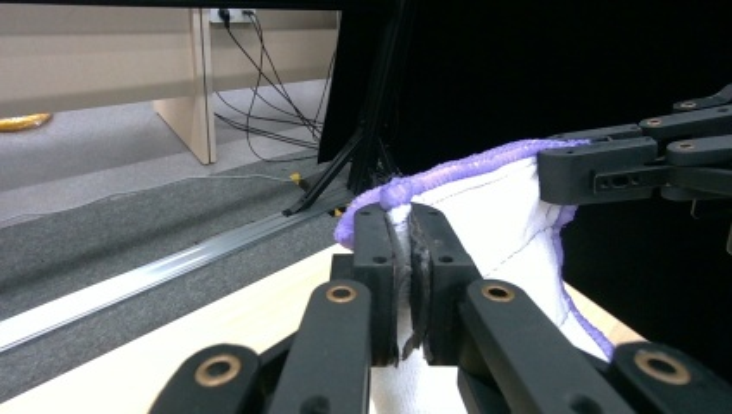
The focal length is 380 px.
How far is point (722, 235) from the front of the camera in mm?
735

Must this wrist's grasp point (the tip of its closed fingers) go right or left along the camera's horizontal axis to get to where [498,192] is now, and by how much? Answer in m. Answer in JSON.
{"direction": "right", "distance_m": 0.043}

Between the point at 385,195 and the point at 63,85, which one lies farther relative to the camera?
the point at 63,85

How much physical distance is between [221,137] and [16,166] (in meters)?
0.74

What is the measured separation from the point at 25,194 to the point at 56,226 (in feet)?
0.68

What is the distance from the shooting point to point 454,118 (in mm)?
1201

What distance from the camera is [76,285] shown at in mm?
1042

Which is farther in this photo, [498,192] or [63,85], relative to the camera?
[63,85]

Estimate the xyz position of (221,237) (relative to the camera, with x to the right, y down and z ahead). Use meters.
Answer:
(-0.493, 0.102, 1.277)

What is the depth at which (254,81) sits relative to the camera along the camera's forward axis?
1513 millimetres

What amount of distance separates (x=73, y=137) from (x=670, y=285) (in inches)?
81.55

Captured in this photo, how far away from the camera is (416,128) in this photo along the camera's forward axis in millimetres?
1343

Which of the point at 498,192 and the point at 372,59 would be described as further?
the point at 372,59

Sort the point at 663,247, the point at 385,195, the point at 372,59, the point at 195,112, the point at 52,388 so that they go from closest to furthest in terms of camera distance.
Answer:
the point at 385,195
the point at 52,388
the point at 663,247
the point at 372,59
the point at 195,112

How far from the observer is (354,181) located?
5.161ft

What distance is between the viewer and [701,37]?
0.71m

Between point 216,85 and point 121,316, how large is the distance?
2.854 feet

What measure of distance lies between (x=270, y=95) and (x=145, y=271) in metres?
1.29

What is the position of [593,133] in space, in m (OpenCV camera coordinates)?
(0.098, -0.032, 0.161)

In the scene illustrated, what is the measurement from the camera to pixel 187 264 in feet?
3.83

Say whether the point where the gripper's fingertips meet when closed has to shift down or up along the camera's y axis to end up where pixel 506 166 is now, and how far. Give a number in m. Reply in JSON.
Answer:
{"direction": "up", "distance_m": 0.024}

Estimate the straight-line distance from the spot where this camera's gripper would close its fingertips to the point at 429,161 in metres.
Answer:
1.26

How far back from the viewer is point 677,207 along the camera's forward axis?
777 mm

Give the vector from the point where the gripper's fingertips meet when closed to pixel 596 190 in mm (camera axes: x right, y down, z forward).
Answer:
(81, -14, 33)

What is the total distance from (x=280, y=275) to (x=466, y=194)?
1.110 feet

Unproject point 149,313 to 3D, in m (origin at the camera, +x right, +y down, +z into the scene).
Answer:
(-0.602, 0.294, 1.034)

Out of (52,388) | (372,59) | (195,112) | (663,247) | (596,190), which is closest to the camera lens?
(596,190)
